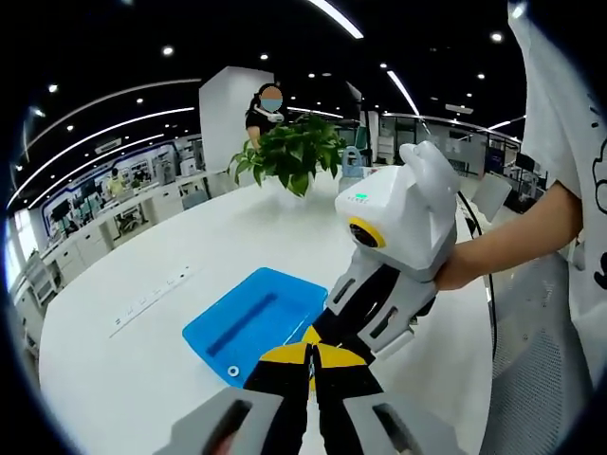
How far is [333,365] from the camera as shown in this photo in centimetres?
8.0

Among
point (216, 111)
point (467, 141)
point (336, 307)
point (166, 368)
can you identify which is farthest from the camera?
point (467, 141)

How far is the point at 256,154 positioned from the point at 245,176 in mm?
2163

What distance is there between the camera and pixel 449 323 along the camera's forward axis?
23.7cm

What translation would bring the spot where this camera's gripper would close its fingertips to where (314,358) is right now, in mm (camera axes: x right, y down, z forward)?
(-3, 5, -18)

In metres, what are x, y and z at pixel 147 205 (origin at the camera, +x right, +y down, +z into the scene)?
(-2.318, -0.539, 2.061)

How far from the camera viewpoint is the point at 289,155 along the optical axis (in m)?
0.57

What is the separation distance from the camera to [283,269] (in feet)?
1.30

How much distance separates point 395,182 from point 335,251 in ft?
1.11

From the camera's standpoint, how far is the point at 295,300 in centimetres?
30.2

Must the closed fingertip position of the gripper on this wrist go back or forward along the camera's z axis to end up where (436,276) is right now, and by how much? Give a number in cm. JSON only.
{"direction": "forward", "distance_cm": 2.2}

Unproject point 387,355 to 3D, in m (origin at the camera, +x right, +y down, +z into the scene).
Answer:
(0.055, 0.083, 0.125)

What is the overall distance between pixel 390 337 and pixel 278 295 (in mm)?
225

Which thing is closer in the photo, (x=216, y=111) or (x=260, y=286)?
(x=260, y=286)

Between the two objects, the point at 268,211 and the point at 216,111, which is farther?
the point at 216,111

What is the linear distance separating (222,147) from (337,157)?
9.404 ft

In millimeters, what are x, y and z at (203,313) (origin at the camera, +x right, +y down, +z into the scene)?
(-143, 91, 223)

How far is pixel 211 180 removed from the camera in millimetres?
3203

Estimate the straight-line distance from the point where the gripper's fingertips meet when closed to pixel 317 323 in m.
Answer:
0.05

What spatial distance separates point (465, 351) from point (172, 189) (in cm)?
286.8

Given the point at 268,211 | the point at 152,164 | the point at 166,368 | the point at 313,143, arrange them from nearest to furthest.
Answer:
1. the point at 166,368
2. the point at 313,143
3. the point at 268,211
4. the point at 152,164

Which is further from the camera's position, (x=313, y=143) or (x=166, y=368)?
(x=313, y=143)

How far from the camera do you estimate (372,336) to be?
132 mm

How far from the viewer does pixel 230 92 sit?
7.080ft

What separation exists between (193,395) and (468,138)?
6703 mm

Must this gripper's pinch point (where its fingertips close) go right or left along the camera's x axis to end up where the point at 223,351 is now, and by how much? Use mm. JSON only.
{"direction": "left", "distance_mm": 127}

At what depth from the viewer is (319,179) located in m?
1.11
